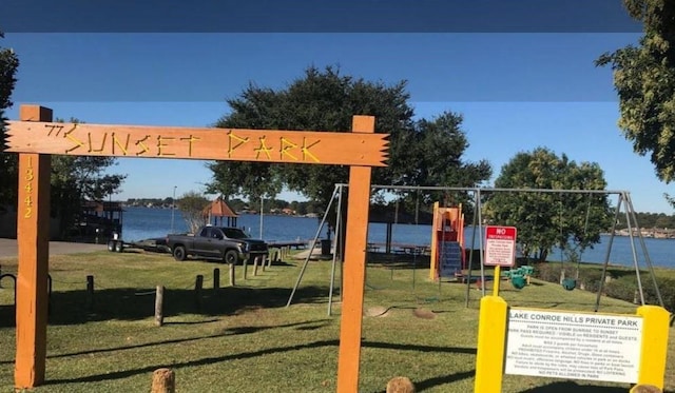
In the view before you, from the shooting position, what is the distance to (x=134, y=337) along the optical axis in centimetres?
873

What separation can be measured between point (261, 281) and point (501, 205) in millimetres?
15544

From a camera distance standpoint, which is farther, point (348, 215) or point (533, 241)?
point (533, 241)

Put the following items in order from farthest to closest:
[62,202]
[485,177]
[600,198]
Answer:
[62,202] → [485,177] → [600,198]

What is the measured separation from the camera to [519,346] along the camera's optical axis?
482cm

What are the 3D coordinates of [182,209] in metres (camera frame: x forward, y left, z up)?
(58.94, 15.29, -1.25)

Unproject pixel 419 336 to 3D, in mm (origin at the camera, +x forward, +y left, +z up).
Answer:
(9469, -1299, -2230)

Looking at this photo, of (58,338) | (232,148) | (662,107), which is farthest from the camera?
(662,107)

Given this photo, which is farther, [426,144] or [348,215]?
[426,144]

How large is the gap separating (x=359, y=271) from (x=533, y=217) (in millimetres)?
23198

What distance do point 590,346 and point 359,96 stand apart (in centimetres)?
2310

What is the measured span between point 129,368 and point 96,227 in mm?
39943

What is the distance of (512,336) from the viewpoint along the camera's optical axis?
15.8 feet

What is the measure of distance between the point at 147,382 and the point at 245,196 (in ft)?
79.0

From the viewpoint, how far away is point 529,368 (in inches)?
189

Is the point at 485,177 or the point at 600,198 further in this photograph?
the point at 485,177

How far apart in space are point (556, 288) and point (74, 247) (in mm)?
23222

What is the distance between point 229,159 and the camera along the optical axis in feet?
18.8

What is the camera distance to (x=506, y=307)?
4.77 metres

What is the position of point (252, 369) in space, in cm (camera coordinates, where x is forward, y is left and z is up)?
(697, 99, -202)

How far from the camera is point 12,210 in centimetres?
3478

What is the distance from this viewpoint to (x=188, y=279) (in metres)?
17.9

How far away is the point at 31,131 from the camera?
5824 millimetres
